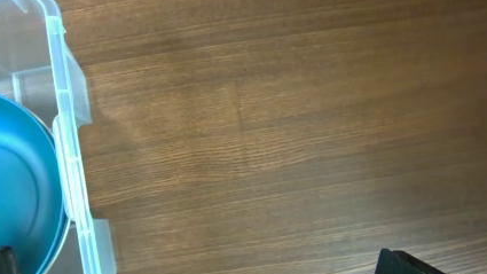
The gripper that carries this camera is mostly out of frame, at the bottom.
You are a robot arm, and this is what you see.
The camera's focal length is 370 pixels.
The scene depth at the container at (67, 154) is 26 cm.
Compared with the jaws, the container at (67, 154) is off to the left.
